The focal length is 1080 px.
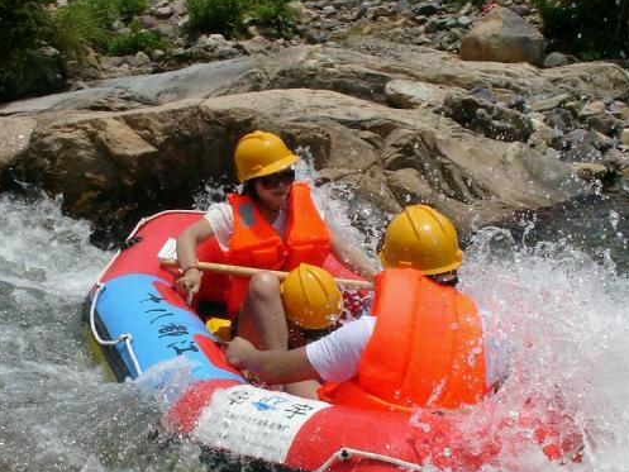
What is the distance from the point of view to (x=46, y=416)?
4.46 m

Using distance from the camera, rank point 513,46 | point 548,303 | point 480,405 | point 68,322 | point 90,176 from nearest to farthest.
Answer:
point 480,405, point 548,303, point 68,322, point 90,176, point 513,46

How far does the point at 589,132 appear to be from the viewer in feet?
27.8

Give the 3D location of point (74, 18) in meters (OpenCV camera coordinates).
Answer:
(-2.50, -2.25, 11.51)

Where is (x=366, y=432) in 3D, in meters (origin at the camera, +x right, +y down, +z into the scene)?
(0.18, 0.67, 3.67)

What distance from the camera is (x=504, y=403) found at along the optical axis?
12.4 ft

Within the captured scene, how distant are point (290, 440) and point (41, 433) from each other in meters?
1.16

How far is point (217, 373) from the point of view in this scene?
4.47 metres

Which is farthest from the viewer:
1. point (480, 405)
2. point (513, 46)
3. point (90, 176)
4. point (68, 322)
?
point (513, 46)

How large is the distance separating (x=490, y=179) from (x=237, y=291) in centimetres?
258

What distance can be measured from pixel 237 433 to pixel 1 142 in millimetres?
4605

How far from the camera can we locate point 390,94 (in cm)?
826

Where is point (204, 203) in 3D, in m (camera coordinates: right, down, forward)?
(-0.74, -0.22, 7.34)

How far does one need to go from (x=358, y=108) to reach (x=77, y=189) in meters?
2.01

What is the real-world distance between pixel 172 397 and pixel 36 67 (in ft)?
23.7

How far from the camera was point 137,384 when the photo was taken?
4568mm

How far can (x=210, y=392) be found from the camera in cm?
415

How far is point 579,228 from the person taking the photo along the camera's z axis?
7113 millimetres

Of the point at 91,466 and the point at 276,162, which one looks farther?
the point at 276,162

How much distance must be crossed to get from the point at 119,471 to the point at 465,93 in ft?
16.5

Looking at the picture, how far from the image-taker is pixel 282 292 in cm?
448

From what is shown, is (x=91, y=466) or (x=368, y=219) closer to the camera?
(x=91, y=466)

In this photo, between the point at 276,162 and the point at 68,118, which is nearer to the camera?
the point at 276,162
